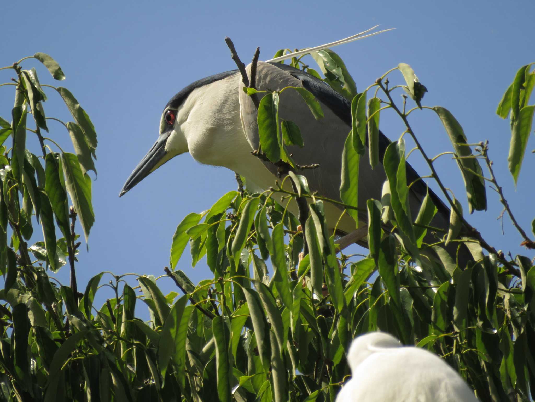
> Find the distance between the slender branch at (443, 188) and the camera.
It's roughly 0.814 m from the lens.
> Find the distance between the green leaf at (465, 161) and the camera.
It's roughly 0.813 m from the lens.
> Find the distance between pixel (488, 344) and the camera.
It's roughly 0.850 m from the lens.
